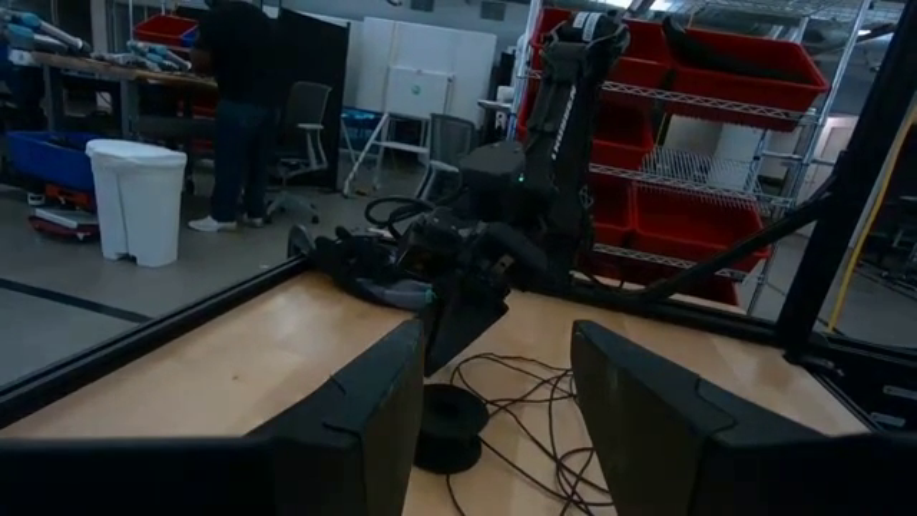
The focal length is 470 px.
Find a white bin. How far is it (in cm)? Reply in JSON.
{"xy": [138, 169], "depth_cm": 222.8}
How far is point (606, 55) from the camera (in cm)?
56.0
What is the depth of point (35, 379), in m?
0.34
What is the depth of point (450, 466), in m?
0.35
